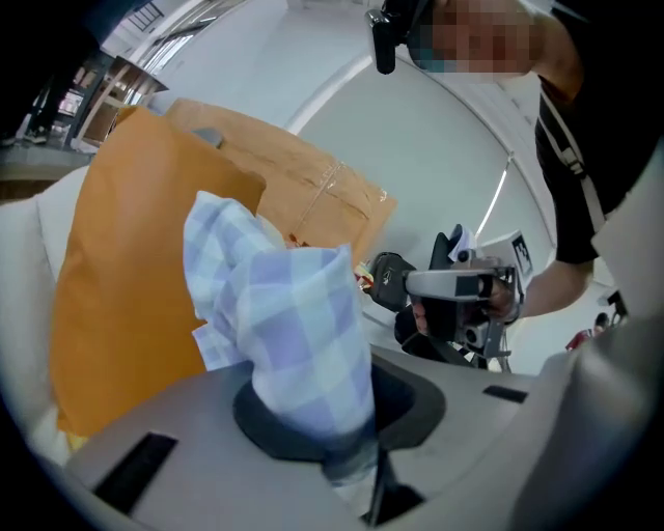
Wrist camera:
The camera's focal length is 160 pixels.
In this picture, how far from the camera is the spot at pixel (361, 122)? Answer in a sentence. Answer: Along the camera's viewing axis, the spot at pixel (361, 122) is 921 mm out.
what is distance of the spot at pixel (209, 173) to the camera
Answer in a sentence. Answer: The estimated depth of the spot at pixel (209, 173) from the camera is 191 mm.
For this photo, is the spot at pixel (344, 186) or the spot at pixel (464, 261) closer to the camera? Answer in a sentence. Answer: Looking at the spot at pixel (344, 186) and the spot at pixel (464, 261), the camera sits closer to the spot at pixel (464, 261).
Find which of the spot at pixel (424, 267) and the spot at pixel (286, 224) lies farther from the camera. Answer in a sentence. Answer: Looking at the spot at pixel (424, 267) and the spot at pixel (286, 224), the one further back is the spot at pixel (424, 267).
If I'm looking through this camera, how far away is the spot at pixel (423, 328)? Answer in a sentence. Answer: From where the picture was taken, the spot at pixel (423, 328) is about 176 mm away.
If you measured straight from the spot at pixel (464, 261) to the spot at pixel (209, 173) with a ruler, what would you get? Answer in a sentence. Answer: Taking depth into account, the spot at pixel (464, 261) and the spot at pixel (209, 173) are 399 mm apart.
